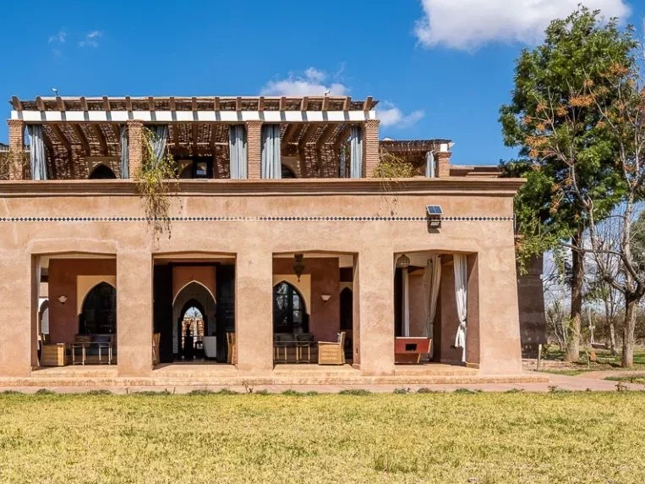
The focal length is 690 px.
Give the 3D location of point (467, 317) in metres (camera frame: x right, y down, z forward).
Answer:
(3.16, 1.84, 16.66)

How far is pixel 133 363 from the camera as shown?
1416 cm

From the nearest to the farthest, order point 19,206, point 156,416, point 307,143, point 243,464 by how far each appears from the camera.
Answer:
1. point 243,464
2. point 156,416
3. point 19,206
4. point 307,143

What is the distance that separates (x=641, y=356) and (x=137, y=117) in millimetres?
24633

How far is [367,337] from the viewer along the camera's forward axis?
15424mm

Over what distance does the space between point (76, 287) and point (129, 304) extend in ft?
23.3

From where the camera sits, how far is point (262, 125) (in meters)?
18.1

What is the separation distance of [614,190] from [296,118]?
43.2 feet

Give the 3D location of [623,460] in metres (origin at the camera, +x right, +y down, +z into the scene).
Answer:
(2.88, 2.20, 7.20)

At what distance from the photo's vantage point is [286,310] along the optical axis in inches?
867

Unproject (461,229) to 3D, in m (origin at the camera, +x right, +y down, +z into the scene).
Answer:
(2.87, -0.15, 16.26)

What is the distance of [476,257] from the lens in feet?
53.2

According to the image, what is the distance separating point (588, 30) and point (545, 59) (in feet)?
4.91

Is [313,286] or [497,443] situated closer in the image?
[497,443]

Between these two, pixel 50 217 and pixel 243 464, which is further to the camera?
pixel 50 217

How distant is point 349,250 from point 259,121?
450cm

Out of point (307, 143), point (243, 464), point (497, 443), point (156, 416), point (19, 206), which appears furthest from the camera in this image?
point (307, 143)

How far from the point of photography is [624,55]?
88.7 feet

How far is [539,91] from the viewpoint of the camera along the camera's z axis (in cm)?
2747

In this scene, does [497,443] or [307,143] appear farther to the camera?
[307,143]

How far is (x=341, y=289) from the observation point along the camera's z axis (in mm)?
21406

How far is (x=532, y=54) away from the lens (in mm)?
27915

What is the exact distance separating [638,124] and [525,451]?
70.2 ft
